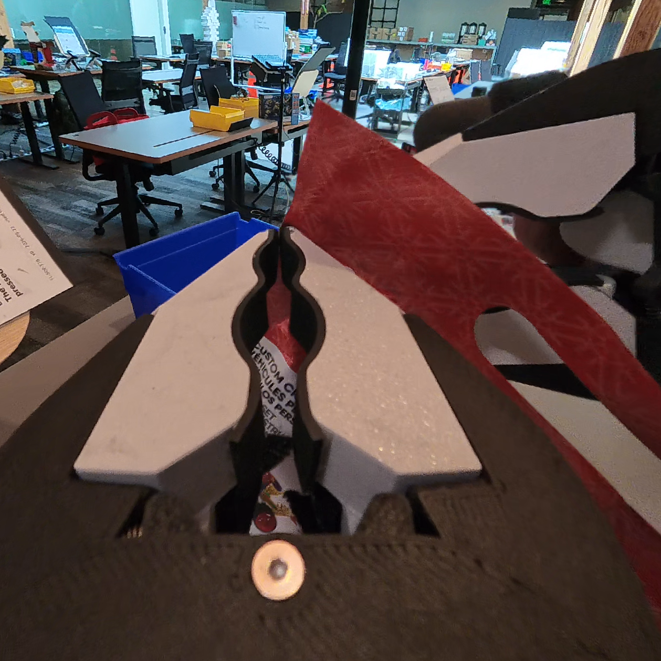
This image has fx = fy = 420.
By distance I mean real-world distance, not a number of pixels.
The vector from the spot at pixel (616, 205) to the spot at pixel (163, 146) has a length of 241.9 cm.
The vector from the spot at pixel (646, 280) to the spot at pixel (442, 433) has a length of 9.3 cm.
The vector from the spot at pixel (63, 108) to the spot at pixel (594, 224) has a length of 476.2 cm.
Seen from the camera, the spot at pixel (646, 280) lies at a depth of 12.8 cm.
